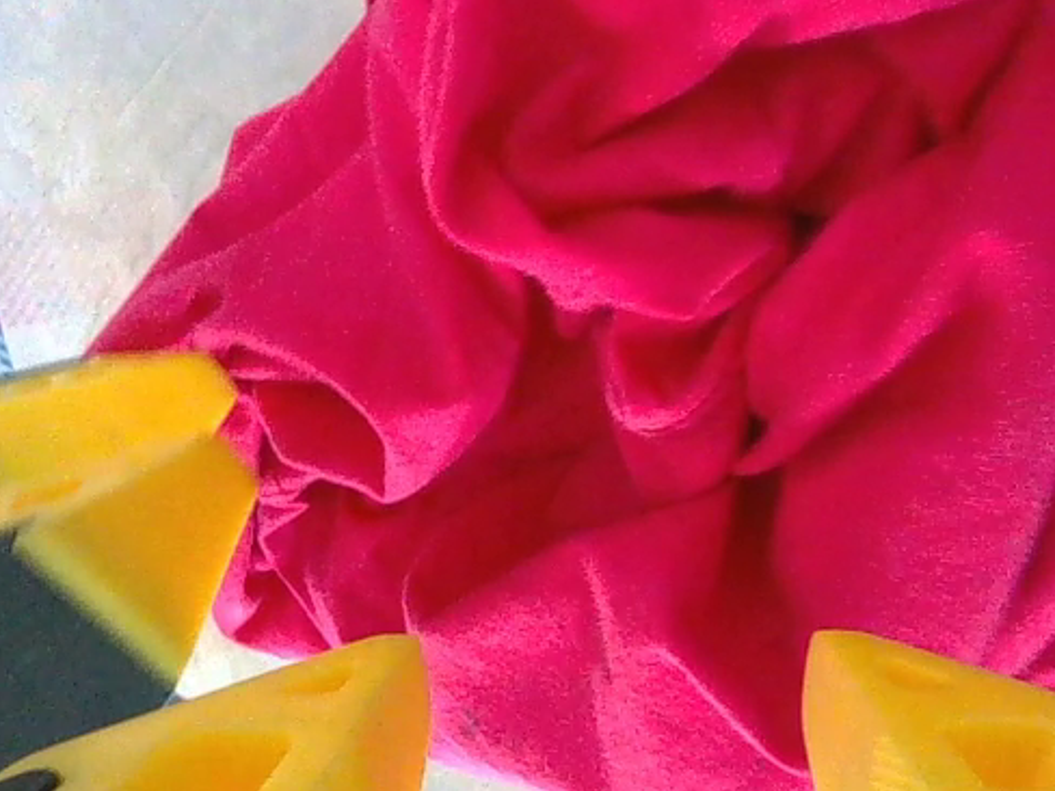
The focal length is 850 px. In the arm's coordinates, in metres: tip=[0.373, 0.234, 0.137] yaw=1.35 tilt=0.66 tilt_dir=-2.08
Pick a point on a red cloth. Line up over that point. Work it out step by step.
Red cloth: pixel (751, 256)
Where the gripper would land: (810, 502)
Error right in the picture ≈ -0.011 m
Error up in the picture ≈ 0.039 m
Picture right, in the arm's axes = (cos(yaw), sin(yaw)) = (cos(1.35), sin(1.35)) = (0.219, 0.976)
Picture up, in the arm's axes = (-sin(yaw), cos(yaw)) = (-0.976, 0.219)
Move = error right × picture right + error up × picture up = -0.011 × (0.219, 0.976) + 0.039 × (-0.976, 0.219) = (-0.040, -0.002) m
Target = tip + move = (0.373, 0.234) + (-0.040, -0.002) = (0.333, 0.232) m
Distance to move = √((-0.040)² + (-0.002)²) = 0.040 m
Lined up before moving (within 0.02 m)? 0.040 ≥ 0.02, so no
